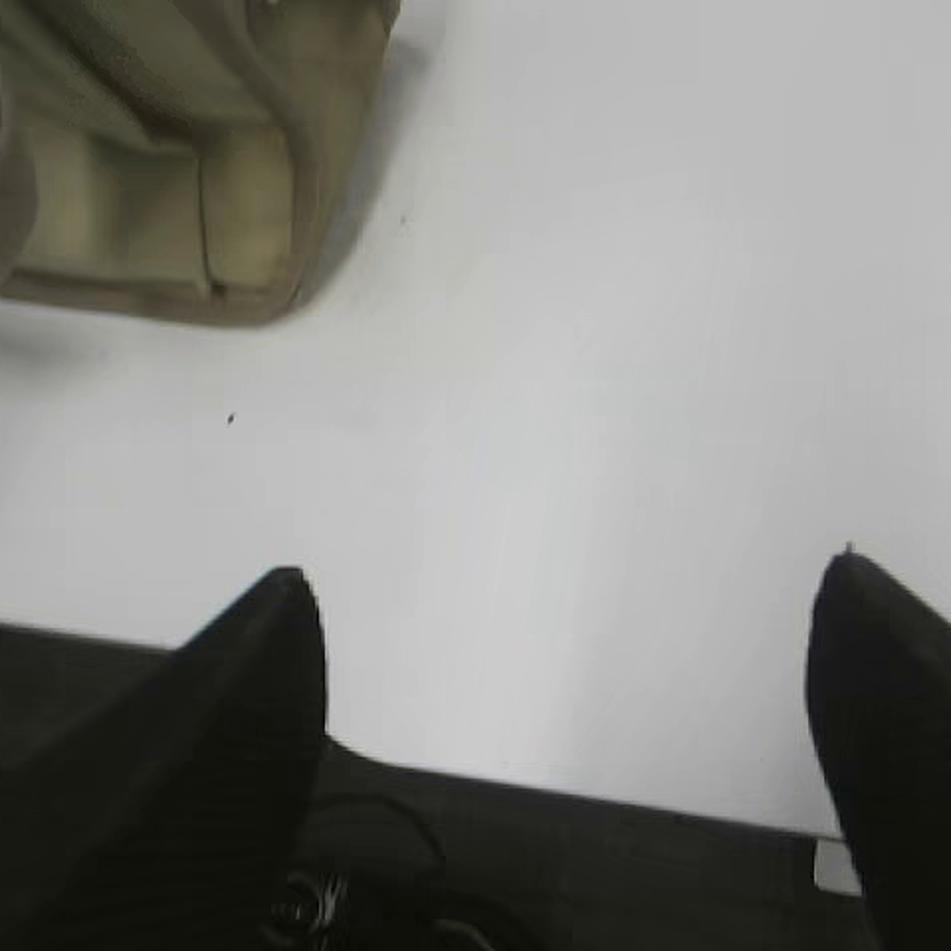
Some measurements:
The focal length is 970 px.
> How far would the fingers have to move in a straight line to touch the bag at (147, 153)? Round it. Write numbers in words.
twenty-five centimetres
